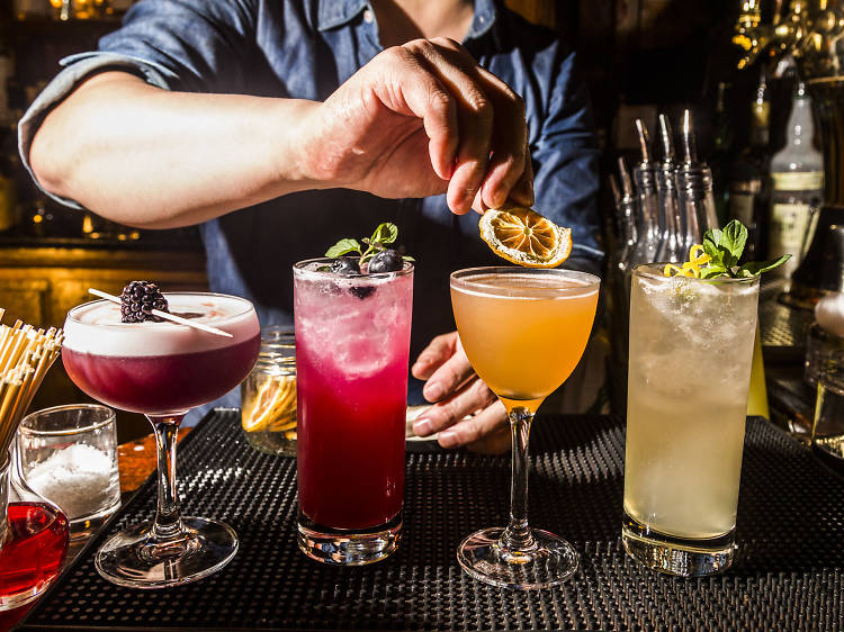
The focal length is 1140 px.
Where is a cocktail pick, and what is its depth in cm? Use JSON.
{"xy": [165, 315], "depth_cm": 58.3}
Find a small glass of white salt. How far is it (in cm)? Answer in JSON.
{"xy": [72, 462], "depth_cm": 66.5}
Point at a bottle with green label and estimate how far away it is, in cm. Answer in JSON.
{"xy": [795, 186], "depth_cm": 133.7}
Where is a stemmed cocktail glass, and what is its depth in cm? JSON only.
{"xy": [521, 376], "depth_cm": 61.5}
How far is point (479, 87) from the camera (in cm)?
67.3
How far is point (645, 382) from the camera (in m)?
0.611
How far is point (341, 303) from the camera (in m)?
0.599
